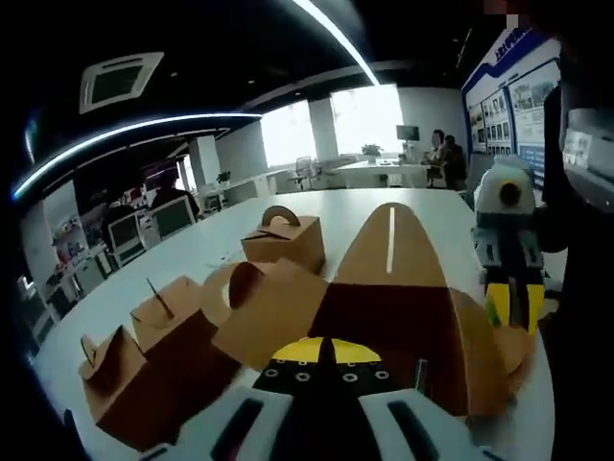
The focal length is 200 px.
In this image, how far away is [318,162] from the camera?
4.375 metres

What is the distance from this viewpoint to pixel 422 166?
192.0 cm

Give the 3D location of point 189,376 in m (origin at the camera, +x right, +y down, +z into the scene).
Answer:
(-0.120, 0.115, 0.126)

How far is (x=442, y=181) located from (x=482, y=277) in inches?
138.48

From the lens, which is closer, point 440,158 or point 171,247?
point 171,247

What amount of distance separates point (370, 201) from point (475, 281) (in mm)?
521

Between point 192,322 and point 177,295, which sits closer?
point 192,322

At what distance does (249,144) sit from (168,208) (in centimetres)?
427.0

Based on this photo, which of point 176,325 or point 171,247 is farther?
point 171,247

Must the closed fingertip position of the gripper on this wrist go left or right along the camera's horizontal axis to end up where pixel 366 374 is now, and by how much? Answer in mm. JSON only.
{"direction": "right", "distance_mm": 21}

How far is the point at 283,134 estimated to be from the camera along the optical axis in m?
4.376

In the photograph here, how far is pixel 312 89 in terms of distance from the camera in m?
3.529

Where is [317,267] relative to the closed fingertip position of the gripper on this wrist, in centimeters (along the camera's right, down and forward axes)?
(-0.6, -1.8, 21.1)

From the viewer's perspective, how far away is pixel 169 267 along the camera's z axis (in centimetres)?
45.6

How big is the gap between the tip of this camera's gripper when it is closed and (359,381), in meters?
0.060

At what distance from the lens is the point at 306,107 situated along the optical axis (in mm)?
3892

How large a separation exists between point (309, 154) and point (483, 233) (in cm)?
481.1

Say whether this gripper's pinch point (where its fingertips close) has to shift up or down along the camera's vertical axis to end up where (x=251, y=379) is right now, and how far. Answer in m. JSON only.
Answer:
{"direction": "down", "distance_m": 0.085}

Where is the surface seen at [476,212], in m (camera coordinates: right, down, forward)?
(0.168, -0.039, 0.172)

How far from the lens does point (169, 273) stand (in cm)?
42.5

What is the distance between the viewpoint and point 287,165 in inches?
185.55

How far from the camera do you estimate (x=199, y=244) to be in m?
0.582

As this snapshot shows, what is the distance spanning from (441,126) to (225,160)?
18.719ft

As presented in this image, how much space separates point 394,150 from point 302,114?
2.277 metres

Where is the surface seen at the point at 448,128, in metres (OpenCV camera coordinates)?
(2.612, -2.479, 3.047)

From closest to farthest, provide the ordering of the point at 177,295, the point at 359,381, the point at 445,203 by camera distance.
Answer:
1. the point at 359,381
2. the point at 177,295
3. the point at 445,203

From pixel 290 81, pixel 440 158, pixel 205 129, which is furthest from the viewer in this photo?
pixel 205 129
